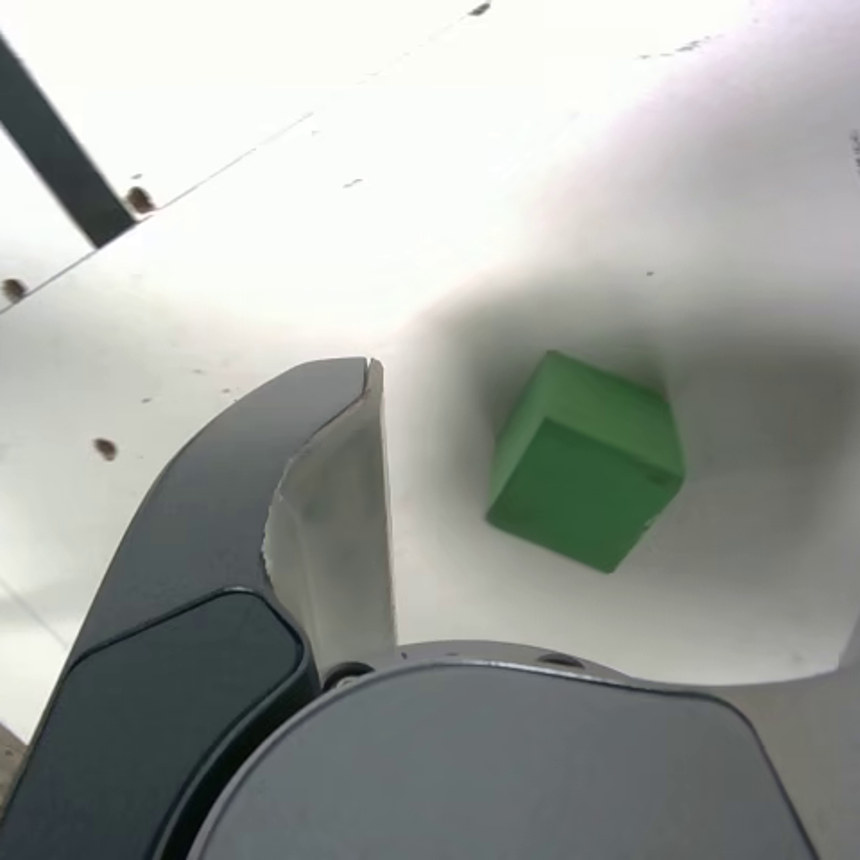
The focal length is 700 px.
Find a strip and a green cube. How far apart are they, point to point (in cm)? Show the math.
Strip: pixel (22, 117), depth ~ 20.5 cm
Green cube: pixel (586, 461), depth ~ 17.8 cm
Gap across the image ~ 18.8 cm
Depth gap = 20.5 - 17.8 = 2.7 cm
Total distance = sqrt(gap across the image**2 + depth gap**2) = sqrt(18.8**2 + 2.7**2) = 19.0 cm
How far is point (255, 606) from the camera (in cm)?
7.2
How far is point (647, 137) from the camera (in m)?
0.17
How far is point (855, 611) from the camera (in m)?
0.23
